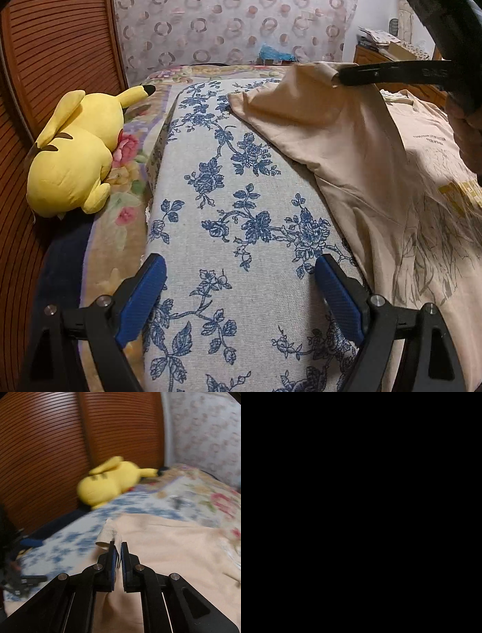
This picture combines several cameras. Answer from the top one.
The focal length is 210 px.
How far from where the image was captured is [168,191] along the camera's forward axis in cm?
14.6

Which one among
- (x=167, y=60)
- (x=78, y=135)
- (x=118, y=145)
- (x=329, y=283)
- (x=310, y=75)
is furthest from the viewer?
(x=167, y=60)

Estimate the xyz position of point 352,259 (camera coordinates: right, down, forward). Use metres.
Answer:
(0.069, 0.039, 0.115)

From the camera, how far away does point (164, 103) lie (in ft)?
2.34

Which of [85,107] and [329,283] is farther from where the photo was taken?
[85,107]

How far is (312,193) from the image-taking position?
14.9 cm

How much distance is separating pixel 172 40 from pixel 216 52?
43.4cm

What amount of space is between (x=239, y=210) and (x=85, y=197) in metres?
0.41

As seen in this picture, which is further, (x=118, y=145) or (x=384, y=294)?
(x=118, y=145)

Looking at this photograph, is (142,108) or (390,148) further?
(142,108)

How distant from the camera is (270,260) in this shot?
0.381 feet

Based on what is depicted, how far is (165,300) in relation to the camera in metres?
0.10

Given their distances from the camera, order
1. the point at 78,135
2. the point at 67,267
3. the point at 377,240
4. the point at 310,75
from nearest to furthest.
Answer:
the point at 377,240 < the point at 310,75 < the point at 67,267 < the point at 78,135

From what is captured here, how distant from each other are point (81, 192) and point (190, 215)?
376 millimetres

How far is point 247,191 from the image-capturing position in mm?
148

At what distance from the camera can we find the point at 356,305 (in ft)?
0.22

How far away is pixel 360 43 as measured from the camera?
149.7 cm

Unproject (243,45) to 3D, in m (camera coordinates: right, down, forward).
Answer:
(0.027, -1.357, 1.573)

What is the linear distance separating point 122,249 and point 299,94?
0.40 metres

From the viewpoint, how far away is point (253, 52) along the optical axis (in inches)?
64.33

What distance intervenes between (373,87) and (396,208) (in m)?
0.10

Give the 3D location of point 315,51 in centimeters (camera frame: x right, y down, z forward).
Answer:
(72.3, -140.6, 162.6)

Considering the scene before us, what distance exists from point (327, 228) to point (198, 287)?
3.44 inches
